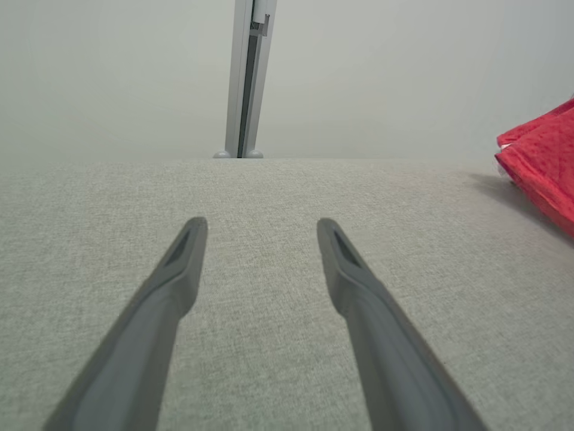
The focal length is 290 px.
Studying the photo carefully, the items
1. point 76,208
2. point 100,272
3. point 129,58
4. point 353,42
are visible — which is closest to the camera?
point 100,272

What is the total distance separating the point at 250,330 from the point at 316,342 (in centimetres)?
3.4

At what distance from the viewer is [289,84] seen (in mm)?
595

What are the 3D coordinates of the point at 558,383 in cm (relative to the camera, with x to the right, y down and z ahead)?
(14.6, 9.1, 15.9)

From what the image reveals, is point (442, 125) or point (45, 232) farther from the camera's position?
point (442, 125)

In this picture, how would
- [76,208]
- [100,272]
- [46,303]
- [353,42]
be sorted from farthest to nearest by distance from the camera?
1. [353,42]
2. [76,208]
3. [100,272]
4. [46,303]

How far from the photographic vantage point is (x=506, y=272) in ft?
0.740

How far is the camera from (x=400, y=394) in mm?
56

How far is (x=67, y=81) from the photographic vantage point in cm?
45.0

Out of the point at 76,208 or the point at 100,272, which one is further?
the point at 76,208

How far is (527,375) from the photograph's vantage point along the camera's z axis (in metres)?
0.159

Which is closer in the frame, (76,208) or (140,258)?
(140,258)

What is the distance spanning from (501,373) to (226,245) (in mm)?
171

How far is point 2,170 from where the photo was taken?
0.243 m

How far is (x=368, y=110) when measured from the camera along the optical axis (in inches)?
27.27

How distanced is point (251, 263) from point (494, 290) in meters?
0.169

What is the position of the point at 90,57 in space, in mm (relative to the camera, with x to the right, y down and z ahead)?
(-321, -259, 444)

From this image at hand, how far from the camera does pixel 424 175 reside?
1.179 ft

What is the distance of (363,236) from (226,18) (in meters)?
0.467

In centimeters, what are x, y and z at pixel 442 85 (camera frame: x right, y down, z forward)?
(38.5, -32.3, 72.0)

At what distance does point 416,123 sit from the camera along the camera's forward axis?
76.3 cm

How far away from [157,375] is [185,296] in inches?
0.81

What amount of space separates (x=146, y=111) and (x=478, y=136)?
0.893 m
